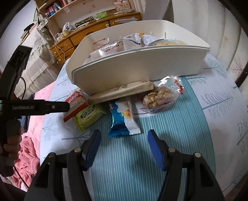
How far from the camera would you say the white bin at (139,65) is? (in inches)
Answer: I'd say 6.0 inches.
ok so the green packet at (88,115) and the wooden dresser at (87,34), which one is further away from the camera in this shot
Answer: The wooden dresser.
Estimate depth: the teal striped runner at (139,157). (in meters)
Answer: It's 0.135 meters away.
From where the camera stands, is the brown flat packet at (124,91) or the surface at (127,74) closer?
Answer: The closer one is the brown flat packet at (124,91).
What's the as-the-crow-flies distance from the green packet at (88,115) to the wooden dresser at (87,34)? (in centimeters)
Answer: Around 108.8 centimeters.
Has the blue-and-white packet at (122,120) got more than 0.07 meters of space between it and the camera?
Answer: Yes.
